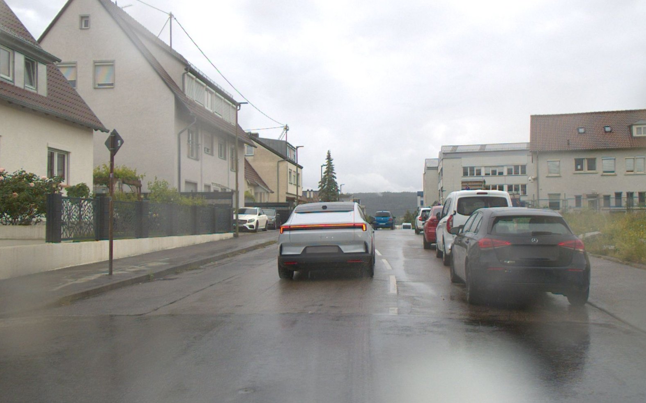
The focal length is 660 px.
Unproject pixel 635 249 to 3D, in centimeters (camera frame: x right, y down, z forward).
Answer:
(746, 109, 1581)

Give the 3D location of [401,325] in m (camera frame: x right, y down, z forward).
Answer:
(0.97, 1.47, 8.21)

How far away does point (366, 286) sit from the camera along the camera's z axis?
12288mm

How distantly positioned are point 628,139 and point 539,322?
59.3 m

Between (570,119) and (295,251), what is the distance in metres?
61.2

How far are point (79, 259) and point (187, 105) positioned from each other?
19321 millimetres

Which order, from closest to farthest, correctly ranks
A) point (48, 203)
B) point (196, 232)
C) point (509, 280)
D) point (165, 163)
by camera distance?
point (509, 280) → point (48, 203) → point (196, 232) → point (165, 163)

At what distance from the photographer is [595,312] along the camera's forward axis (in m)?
9.40

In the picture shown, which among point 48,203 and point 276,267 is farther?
point 48,203

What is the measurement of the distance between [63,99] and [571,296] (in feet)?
65.7

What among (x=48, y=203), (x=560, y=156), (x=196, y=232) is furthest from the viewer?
(x=560, y=156)

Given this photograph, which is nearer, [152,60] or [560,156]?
[152,60]

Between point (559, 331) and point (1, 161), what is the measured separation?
17.0 meters

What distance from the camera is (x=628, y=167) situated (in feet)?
203

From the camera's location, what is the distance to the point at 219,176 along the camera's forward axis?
1674 inches

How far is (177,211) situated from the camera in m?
23.4

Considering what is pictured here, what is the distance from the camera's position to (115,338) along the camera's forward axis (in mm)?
7726

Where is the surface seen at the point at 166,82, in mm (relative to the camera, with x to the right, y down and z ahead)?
(-8093, -5899, 34288)

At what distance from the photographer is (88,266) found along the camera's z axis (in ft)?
53.5

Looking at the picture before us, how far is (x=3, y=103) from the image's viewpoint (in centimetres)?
1990

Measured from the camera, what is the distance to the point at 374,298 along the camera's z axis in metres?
10.6

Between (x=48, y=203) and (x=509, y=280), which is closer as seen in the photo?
(x=509, y=280)

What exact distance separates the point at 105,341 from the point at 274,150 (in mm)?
61710
